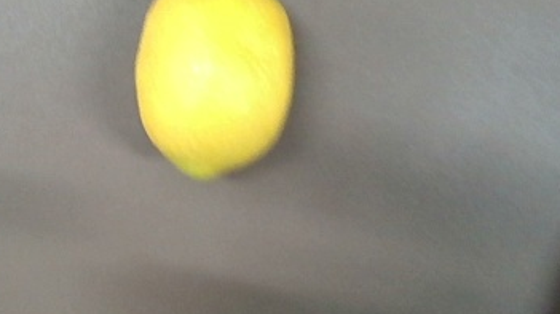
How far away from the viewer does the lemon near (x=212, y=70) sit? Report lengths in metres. 0.227 metres
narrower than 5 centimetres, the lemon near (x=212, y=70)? No
